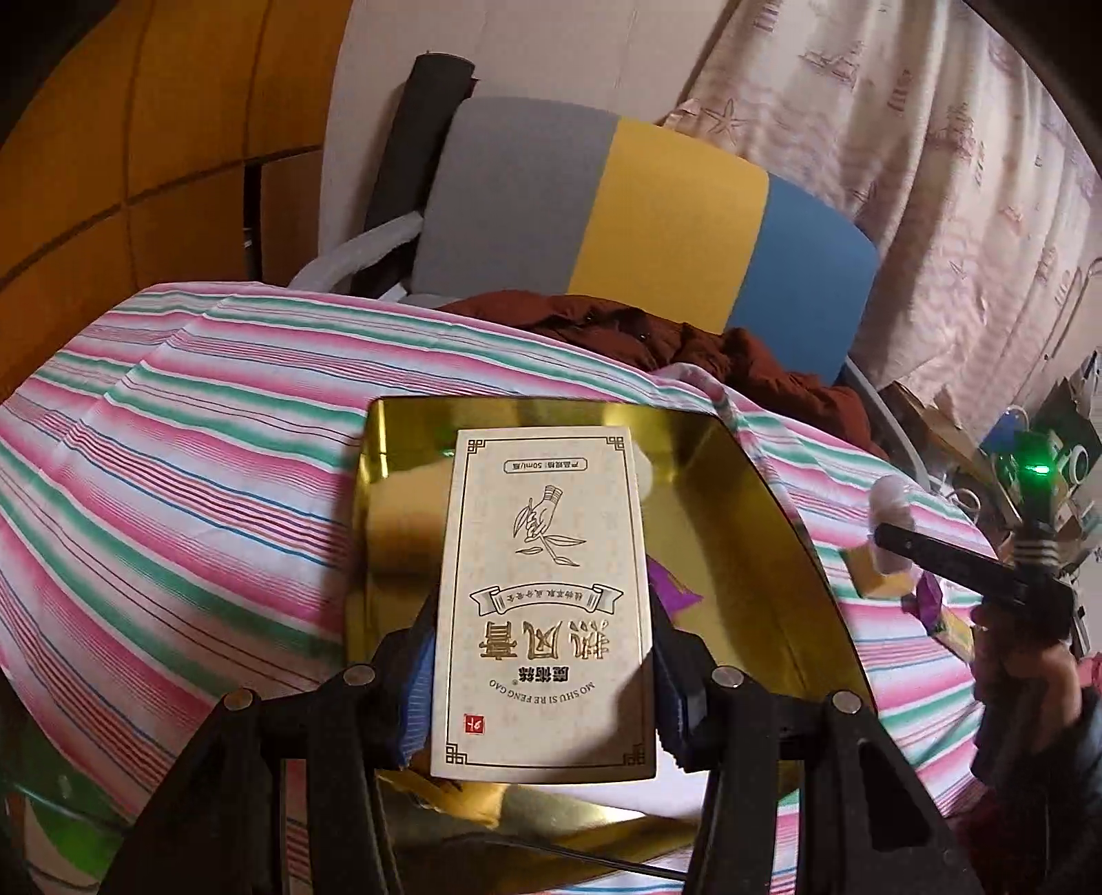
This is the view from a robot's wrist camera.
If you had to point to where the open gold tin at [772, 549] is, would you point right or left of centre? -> right
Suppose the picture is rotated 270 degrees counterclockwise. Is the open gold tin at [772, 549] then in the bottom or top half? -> bottom
